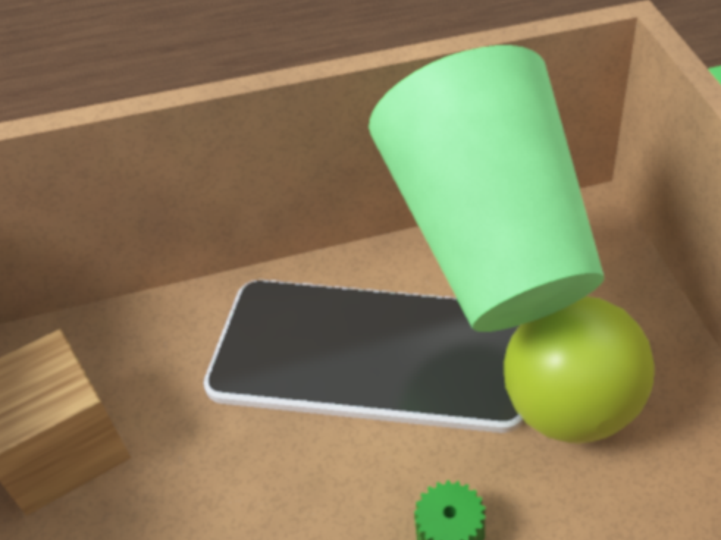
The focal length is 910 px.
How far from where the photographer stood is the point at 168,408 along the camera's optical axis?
468mm

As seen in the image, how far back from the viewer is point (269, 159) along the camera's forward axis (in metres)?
0.476

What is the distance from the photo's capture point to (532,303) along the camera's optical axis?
0.372m

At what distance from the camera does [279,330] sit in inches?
19.06

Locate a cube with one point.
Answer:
(40,421)

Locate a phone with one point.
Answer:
(361, 357)

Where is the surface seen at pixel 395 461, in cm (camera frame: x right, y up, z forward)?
(1.7, -9.1, 43.5)

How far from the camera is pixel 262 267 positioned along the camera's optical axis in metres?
0.527

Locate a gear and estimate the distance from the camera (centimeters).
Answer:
(450, 523), 38.8 centimeters

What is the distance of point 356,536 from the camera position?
412 mm

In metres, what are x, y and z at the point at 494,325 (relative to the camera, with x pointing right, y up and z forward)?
(0.057, -0.024, 0.387)

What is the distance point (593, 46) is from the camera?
47.0 centimetres

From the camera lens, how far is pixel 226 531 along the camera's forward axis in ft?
1.378
